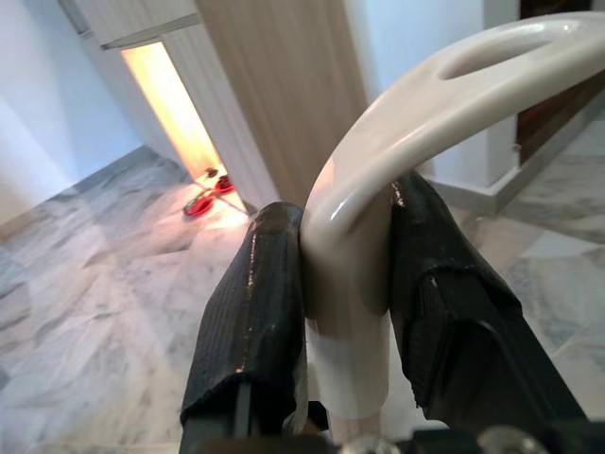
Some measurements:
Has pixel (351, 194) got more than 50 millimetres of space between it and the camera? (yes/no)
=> Yes.
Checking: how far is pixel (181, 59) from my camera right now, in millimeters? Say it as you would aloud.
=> One thousand one hundred ninety-four millimetres.
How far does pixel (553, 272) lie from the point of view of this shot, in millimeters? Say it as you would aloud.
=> Nine hundred sixty-one millimetres.
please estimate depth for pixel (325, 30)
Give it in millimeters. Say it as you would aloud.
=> One thousand one hundred thirty-five millimetres.
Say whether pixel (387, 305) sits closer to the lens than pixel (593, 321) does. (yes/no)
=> Yes.
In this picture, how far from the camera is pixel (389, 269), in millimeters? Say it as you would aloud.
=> Seventy-seven millimetres.
